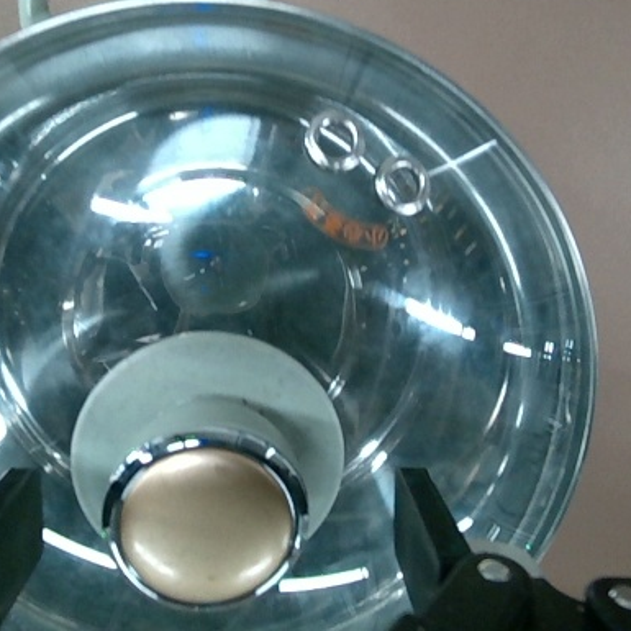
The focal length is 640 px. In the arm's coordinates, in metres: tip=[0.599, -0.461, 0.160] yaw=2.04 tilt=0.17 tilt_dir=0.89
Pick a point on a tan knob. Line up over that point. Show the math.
Tan knob: at (205, 520)
Where the gripper would land: (219, 484)
Error right in the image ~ -0.003 m
Error up in the image ~ 0.012 m, after correcting for the viewing angle (in raw pixels, the point is below the landing spot)
Image right, in the arm's axes = (cos(yaw), sin(yaw)) = (cos(2.04), sin(2.04)) = (-0.452, 0.892)
Image up, in the arm's axes = (-sin(yaw), cos(yaw)) = (-0.892, -0.452)
Move = error right * image right + error up * image up = -0.003 * (-0.452, 0.892) + 0.012 * (-0.892, -0.452) = (-0.009, -0.008) m
Goal = tip + move = (0.599, -0.461) + (-0.009, -0.008) = (0.590, -0.469) m
Length of the move = sqrt((-0.009)**2 + (-0.008)**2) = 0.012 m
Lined up to begin with (within 0.02 m)? 0.012 < 0.02, so yes
